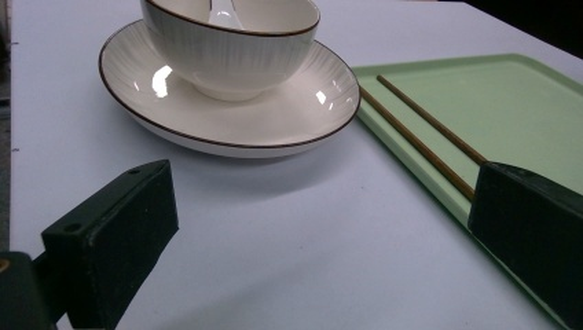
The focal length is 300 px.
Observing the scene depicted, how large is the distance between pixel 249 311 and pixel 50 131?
0.166 metres

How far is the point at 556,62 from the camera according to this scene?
496mm

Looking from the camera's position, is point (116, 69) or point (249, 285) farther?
point (116, 69)

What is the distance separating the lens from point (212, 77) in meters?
0.180

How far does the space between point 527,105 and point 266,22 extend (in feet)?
1.039

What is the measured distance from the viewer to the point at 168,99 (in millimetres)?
212

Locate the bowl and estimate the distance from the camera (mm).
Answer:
(230, 37), 157 mm

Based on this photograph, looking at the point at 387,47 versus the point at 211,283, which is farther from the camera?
the point at 387,47

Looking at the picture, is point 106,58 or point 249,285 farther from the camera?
point 106,58

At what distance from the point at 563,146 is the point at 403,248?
24.9 cm

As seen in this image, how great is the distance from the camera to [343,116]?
0.708 feet

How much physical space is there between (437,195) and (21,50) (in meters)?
0.333

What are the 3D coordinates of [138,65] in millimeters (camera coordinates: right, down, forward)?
(-111, -72, 214)

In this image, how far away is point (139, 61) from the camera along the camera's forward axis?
21.5 centimetres

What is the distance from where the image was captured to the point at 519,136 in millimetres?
291

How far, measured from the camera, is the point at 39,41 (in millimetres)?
245

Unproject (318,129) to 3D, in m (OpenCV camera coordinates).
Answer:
(0.019, -0.026, 0.217)

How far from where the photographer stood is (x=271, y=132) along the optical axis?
0.212 metres
